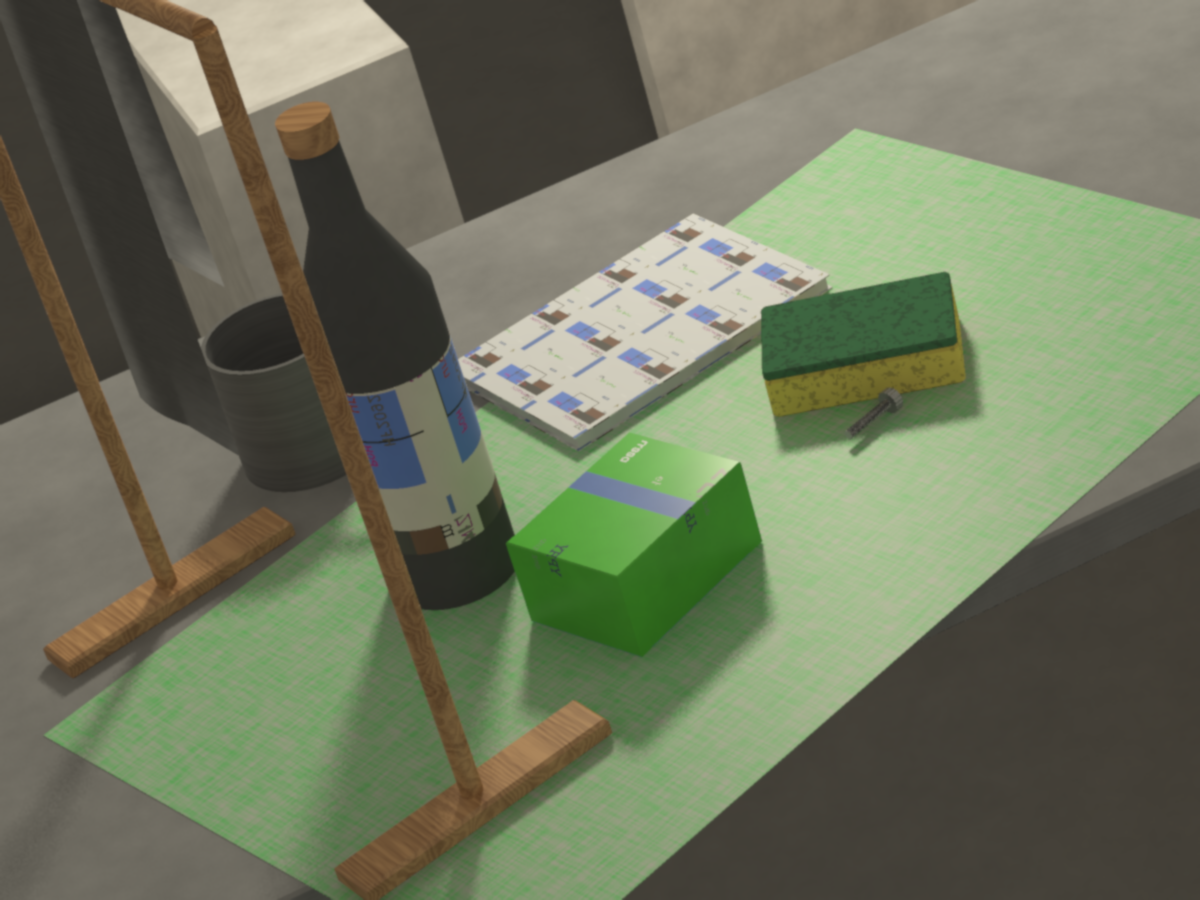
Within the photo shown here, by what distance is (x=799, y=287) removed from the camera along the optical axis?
79.42 inches

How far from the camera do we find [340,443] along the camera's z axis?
5.131ft

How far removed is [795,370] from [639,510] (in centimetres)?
17.1

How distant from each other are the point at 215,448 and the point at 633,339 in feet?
0.890

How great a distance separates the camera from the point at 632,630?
69.21 inches

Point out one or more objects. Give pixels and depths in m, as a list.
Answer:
- book [636, 330]: 2.023 m
- sponge [861, 344]: 1.906 m

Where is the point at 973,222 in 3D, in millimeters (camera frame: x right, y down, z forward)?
(233, -142, 2049)

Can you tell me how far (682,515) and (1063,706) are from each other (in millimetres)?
1401

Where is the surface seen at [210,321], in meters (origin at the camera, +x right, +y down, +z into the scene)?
(-0.416, -0.137, 3.511)

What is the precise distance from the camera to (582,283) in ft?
6.841

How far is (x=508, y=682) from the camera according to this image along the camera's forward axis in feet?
5.840

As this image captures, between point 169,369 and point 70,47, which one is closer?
point 70,47

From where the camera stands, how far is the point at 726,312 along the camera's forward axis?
6.609 feet

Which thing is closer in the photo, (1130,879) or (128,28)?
(1130,879)

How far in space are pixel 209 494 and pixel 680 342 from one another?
30.2 cm

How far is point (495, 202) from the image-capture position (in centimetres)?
416.9

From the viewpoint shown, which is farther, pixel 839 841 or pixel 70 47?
pixel 839 841

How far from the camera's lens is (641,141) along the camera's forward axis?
4.206m
